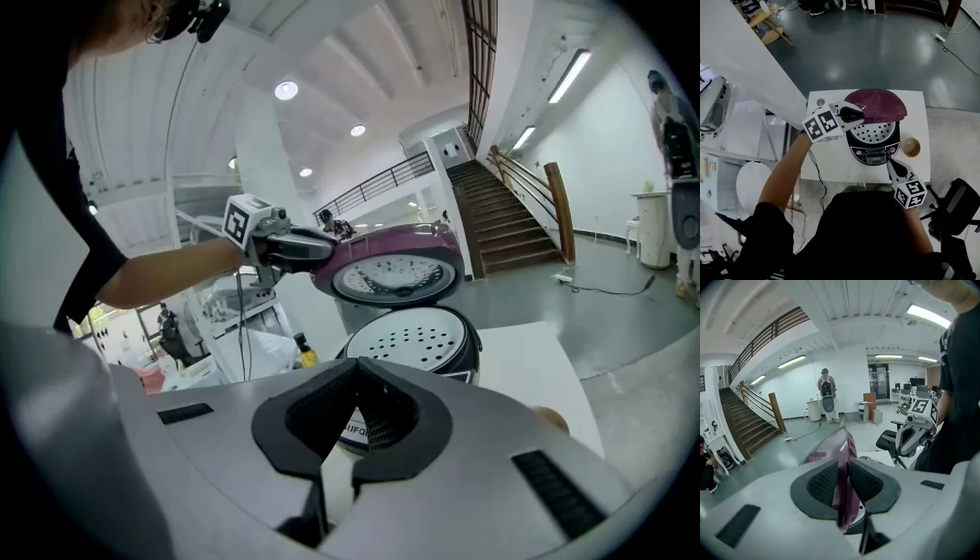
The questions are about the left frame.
Measured point to point, the point at 332,317 and the cooker seen at 421,337 are 76 cm apart.
The distance between the lens and the point at 374,173 is 607 cm.
From the viewpoint of this photo, the cooker seen at 421,337 is 34 cm away.
The point at 374,173 and the point at 302,150 sit about 314 cm from each other.
From the viewpoint, the point at 326,206 is farther than the point at 352,146 by approximately 147 cm.
In the comparison between the point at 312,178 and the point at 302,150, the closer to the camera is the point at 302,150.
Judging by eye, the point at 353,200 is 671 cm from the camera.
